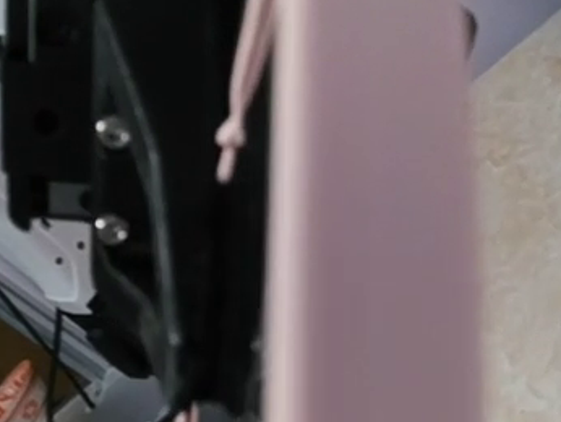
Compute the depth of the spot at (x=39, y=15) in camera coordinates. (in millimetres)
155 millimetres
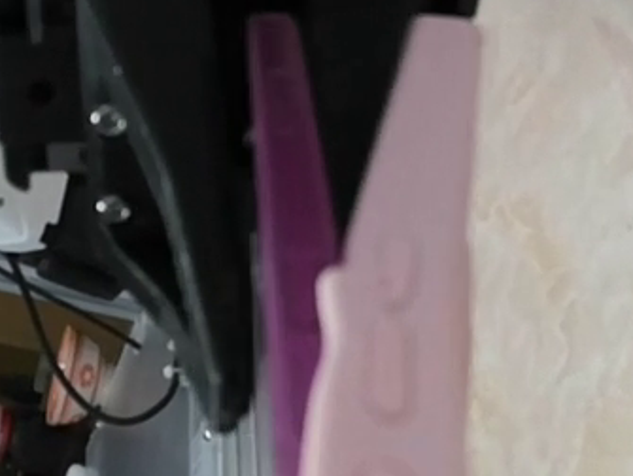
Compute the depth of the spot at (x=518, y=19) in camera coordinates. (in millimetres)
349 millimetres
